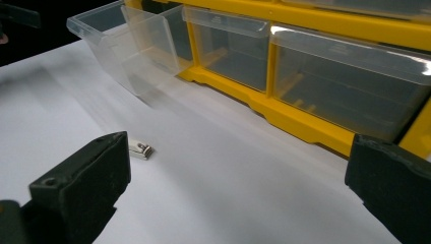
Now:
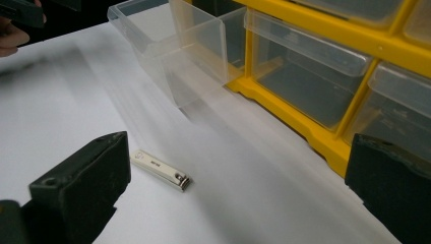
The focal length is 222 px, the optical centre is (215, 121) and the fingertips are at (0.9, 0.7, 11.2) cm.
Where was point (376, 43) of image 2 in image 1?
[267, 9]
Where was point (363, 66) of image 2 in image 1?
[265, 28]
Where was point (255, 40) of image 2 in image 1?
[196, 32]
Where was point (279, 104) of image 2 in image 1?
[224, 81]
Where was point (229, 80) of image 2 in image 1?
[181, 70]
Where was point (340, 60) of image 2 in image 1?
[250, 28]
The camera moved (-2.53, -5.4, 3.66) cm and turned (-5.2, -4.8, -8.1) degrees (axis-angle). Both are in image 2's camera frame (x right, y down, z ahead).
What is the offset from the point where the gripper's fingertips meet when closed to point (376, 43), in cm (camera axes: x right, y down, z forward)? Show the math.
Same point in image 1: (267, 9)
Lens distortion: small
Corrected for the turn = (267, 9) rotated by (5.2, 4.8, 8.1) degrees = (308, -10)
Parallax in x = 308 - 376 = -68 px
Pixels from centre = 308 - 215 = 93 px
Depth = (focal length × move right - pixels from centre × move ahead) / parallax = (222 × (-2.53) - 93 × 3.66) / (-68) = (-561.66 - 340.38) / (-68) = -902.04 / (-68) = 13.3 cm
Right of the camera ≈ 9.8 cm
Down from the camera ≈ -4.8 cm
Offset = (right, down, depth) - fingertips = (9.8, -4.8, 13.3) - (0.9, 0.7, 11.2) = (8.9, -5.5, 2.1) cm
Would closing now pinch that exact spot? no
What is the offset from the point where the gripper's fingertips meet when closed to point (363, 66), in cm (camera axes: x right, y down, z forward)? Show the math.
Same point in image 1: (265, 28)
Lens distortion: small
Corrected for the turn = (265, 28) rotated by (5.2, 4.8, 8.1) degrees = (303, 11)
Parallax in x = 303 - 363 = -60 px
Pixels from centre = 303 - 215 = 88 px
Depth = (focal length × move right - pixels from centre × move ahead) / parallax = (222 × (-2.53) - 88 × 3.66) / (-60) = (-561.66 - 322.08) / (-60) = -883.74 / (-60) = 14.7 cm
Right of the camera = (x - centre x) × depth / focal length = (363 - 215) × 14.7 / 222 = 9.8 cm
Down from the camera = (y - centre y) × depth / focal length = (66 - 121) × 14.7 / 222 = -3.6 cm
Offset = (right, down, depth) - fingertips = (9.8, -3.6, 14.7) - (0.9, 0.7, 11.2) = (8.9, -4.3, 3.5) cm
Would closing now pinch that exact spot? no
